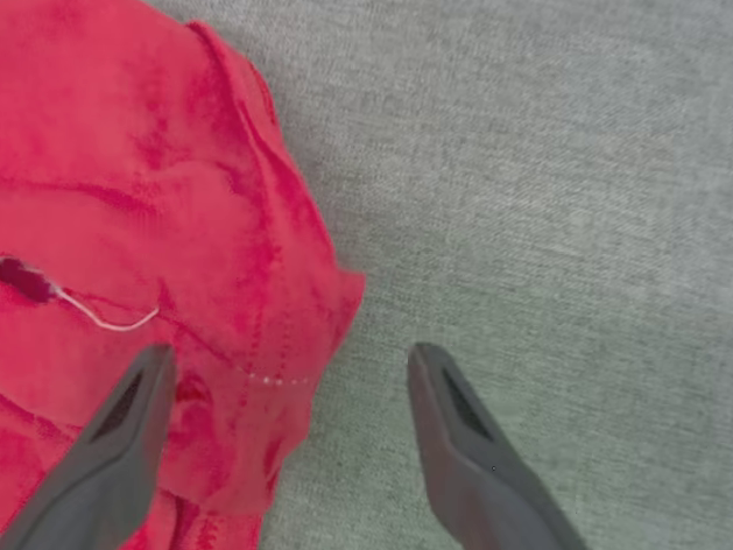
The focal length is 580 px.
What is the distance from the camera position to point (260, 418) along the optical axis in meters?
0.114

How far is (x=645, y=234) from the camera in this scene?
144 millimetres

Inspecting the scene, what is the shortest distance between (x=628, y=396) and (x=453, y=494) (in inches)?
2.91

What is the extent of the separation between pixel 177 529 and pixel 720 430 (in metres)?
0.124

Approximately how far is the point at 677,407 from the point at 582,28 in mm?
92

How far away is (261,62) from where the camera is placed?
145 millimetres

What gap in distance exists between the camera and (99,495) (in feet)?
0.222

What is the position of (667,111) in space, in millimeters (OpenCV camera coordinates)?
(70, -39, 147)

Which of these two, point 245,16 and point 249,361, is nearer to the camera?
point 249,361

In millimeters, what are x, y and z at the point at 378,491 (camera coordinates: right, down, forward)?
(2, 52, 142)

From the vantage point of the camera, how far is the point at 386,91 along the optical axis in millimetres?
145

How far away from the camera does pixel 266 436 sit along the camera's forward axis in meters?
0.116

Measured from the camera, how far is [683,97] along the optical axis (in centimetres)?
14.7

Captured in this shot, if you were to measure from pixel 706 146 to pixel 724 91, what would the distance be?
0.047ft

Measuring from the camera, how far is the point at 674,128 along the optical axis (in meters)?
0.146

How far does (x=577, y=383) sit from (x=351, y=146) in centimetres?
7.7

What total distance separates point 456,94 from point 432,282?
0.047m

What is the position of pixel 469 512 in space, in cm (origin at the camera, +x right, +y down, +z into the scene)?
(1.3, 3.2, 8.1)

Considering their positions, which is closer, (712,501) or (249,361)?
(249,361)

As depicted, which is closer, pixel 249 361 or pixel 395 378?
pixel 249 361

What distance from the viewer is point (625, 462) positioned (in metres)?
0.142
